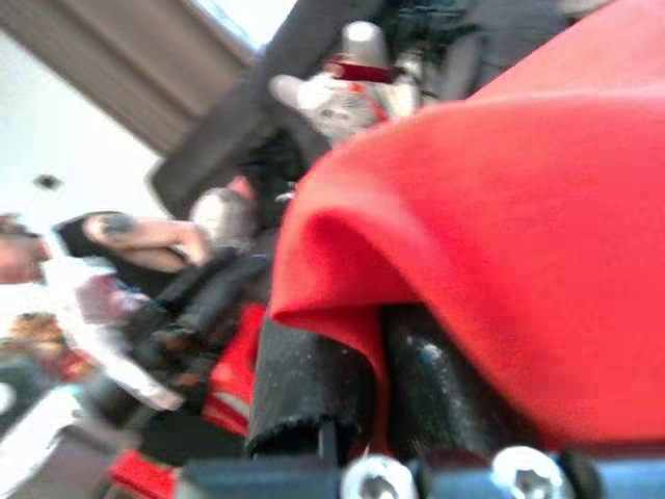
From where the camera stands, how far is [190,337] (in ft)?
0.829

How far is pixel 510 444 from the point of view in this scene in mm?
67

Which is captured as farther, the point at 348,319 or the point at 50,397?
the point at 50,397

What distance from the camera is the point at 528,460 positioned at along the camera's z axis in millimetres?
55

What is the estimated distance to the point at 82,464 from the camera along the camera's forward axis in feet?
0.792

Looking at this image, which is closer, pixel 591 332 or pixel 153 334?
pixel 591 332

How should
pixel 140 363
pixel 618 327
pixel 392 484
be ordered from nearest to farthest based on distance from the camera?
pixel 392 484 → pixel 618 327 → pixel 140 363

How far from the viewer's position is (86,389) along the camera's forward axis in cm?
24.3

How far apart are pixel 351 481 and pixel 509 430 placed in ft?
0.106

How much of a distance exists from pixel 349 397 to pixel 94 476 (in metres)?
0.256

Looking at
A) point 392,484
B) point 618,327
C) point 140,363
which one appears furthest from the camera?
point 140,363

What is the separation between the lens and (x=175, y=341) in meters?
0.246

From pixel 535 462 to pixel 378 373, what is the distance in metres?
0.024

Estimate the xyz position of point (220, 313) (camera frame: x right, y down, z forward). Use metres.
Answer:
(-0.070, 0.044, 0.265)

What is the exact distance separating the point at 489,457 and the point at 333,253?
3.9 cm

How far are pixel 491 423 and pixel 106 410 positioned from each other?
0.791 feet

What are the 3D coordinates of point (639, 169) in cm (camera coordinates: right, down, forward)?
(5.5, -1.3, 7.2)

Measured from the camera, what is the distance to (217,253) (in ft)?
1.066

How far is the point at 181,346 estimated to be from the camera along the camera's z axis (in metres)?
0.249

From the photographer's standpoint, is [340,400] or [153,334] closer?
[340,400]

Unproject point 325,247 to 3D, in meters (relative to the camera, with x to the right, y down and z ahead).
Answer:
(-0.001, 0.001, 0.061)

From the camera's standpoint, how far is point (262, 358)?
65 mm
